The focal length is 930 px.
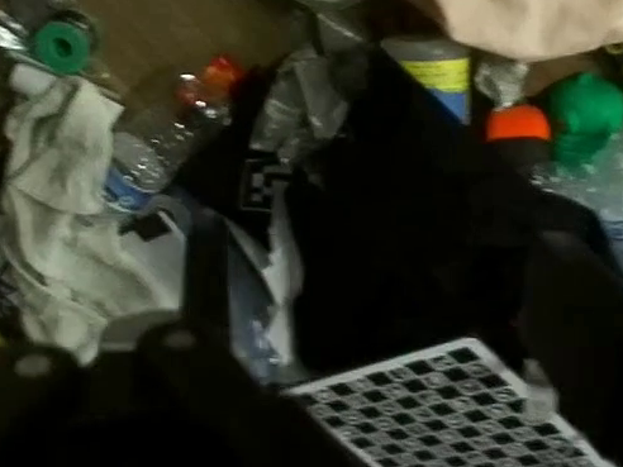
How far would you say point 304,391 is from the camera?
828mm

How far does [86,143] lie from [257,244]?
181 millimetres

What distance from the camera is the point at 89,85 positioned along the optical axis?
77.1 centimetres

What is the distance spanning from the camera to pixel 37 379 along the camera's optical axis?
0.368ft

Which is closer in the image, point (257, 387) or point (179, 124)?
point (257, 387)

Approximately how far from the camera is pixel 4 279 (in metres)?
0.974

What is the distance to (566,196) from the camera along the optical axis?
73.8 centimetres

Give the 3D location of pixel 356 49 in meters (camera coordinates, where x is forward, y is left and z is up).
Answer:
(0.758, -0.036, 0.150)

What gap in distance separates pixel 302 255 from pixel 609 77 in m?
0.287

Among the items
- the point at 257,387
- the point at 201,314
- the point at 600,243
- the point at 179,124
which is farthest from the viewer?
the point at 179,124

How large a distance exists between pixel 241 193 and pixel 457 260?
218 mm

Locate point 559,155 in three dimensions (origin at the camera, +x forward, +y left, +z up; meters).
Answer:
(0.758, -0.194, 0.063)

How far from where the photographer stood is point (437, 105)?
716 mm

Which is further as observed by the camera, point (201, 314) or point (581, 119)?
point (581, 119)

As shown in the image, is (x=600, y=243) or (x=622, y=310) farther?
(x=600, y=243)

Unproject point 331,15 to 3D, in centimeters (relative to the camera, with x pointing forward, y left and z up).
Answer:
(74.5, -1.5, 17.6)

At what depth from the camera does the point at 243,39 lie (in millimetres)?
779

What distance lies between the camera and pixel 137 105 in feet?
2.718

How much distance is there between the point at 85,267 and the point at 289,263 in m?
0.214

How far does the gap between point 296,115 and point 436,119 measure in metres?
0.121

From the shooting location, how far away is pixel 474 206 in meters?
0.710

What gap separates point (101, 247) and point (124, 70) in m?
0.175

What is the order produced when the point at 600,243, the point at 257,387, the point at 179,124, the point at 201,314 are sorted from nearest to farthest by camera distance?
the point at 257,387
the point at 201,314
the point at 600,243
the point at 179,124
